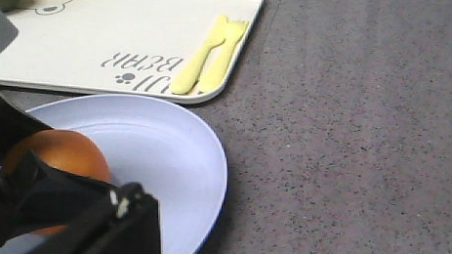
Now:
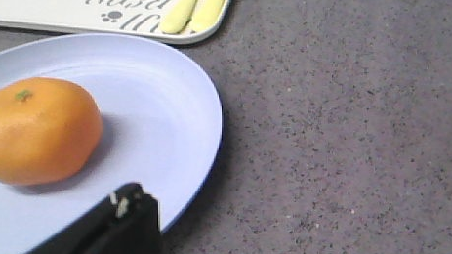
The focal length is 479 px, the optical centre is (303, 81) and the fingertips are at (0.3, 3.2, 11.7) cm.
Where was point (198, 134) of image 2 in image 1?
[204, 187]
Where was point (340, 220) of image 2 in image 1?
out of view
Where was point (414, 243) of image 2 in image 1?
out of view
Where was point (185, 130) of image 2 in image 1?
[192, 184]
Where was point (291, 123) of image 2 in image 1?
[290, 177]
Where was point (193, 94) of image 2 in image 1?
[200, 149]
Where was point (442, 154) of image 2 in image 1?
[430, 207]
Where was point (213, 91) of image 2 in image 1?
[219, 146]
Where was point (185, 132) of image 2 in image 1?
[192, 186]
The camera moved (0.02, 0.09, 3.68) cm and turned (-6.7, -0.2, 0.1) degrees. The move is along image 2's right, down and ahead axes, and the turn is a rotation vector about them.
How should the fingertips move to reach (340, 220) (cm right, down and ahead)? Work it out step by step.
Match in image 1: out of view, so can't triangulate
Estimated depth ~ 31.1 cm
Right of the camera = (x - centre x) * depth / focal length = (340 - 303) * 31.1 / 479 = 2.4 cm
Down from the camera = (y - centre y) * depth / focal length = (220 - 81) * 31.1 / 479 = 9.0 cm
From the fingertips = (right, down, depth) - fingertips = (2.4, 9.0, 31.1) - (0.3, 3.2, 11.7) = (2.1, 5.8, 19.4) cm
Would closing now pinch that exact spot? no
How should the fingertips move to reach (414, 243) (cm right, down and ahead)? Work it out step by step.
Match in image 1: out of view, so can't triangulate
Estimated depth ~ 30.0 cm
Right of the camera = (x - centre x) * depth / focal length = (414 - 303) * 30.0 / 479 = 7.0 cm
Down from the camera = (y - centre y) * depth / focal length = (243 - 81) * 30.0 / 479 = 10.1 cm
From the fingertips = (right, down, depth) - fingertips = (7.0, 10.1, 30.0) - (0.3, 3.2, 11.7) = (6.7, 6.9, 18.3) cm
Would closing now pinch that exact spot? no
